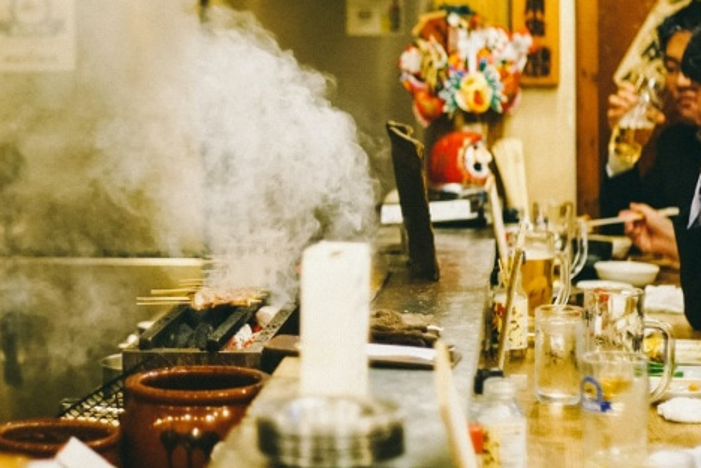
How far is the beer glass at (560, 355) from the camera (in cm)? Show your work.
Edges: (561, 305), (559, 404)
Physical size: about 25.6 cm
Size in the image = sqrt((561 - 559)^2 + (404 - 305)^2) = 99 px
Focal length: about 1330 px
Depth = focal length * physical size / size in the image = 1330 * 25.6 / 99 = 343.9 cm
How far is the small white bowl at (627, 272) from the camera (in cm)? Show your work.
Edges: (593, 265), (658, 275)
Physical size: about 25.0 cm
Size in the image = sqrt((658 - 593)^2 + (275 - 265)^2) = 66 px
Depth = focal length * physical size / size in the image = 1330 * 25.0 / 66 = 503.8 cm
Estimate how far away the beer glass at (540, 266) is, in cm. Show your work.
Edges: (538, 226), (532, 317)
Physical size: about 30.9 cm
Size in the image = sqrt((538 - 532)^2 + (317 - 226)^2) = 91 px
Depth = focal length * physical size / size in the image = 1330 * 30.9 / 91 = 451.6 cm
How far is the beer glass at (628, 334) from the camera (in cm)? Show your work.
Edges: (582, 286), (674, 366)
Physical size: about 32.3 cm
Size in the image = sqrt((674 - 582)^2 + (366 - 286)^2) = 122 px
Depth = focal length * physical size / size in the image = 1330 * 32.3 / 122 = 352.1 cm
